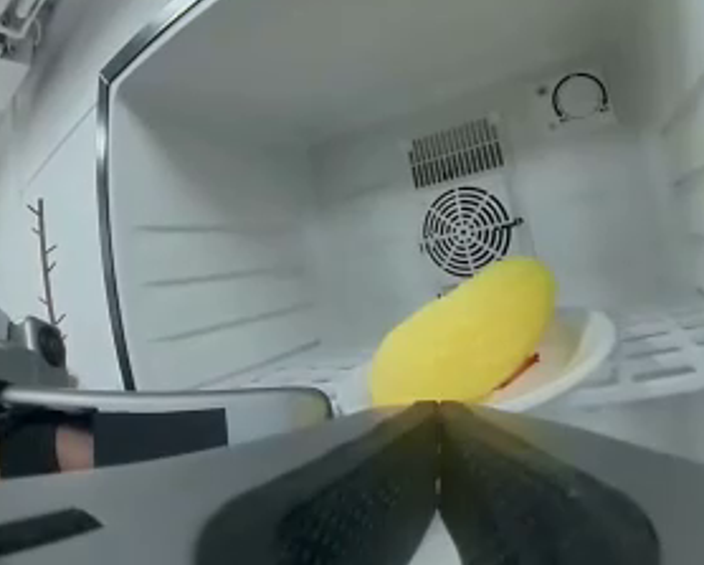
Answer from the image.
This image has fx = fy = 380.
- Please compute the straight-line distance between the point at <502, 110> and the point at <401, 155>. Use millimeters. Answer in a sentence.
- The direct distance between the point at <502, 110> and the point at <401, 155> works out to 106 mm.
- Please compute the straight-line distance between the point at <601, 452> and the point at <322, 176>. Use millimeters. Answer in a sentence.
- The direct distance between the point at <601, 452> and the point at <322, 176> works out to 375 mm.
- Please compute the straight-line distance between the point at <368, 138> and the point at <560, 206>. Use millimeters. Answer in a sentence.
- The direct distance between the point at <368, 138> and the point at <560, 206> works out to 200 mm.
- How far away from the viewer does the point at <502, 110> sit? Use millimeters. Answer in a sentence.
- From the viewpoint of this photo, the point at <502, 110> is 290 mm away.
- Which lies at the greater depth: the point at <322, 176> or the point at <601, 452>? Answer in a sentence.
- Comparing the point at <601, 452> and the point at <322, 176>, the more distant object is the point at <322, 176>.
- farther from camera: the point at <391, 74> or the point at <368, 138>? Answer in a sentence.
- Given the point at <391, 74> and the point at <368, 138>, the farther one from the lens is the point at <368, 138>.
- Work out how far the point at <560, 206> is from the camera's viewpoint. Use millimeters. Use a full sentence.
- The distance from the camera to the point at <560, 206> comes out to 277 mm.
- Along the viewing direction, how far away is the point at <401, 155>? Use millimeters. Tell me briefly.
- The depth of the point at <401, 155> is 351 mm.
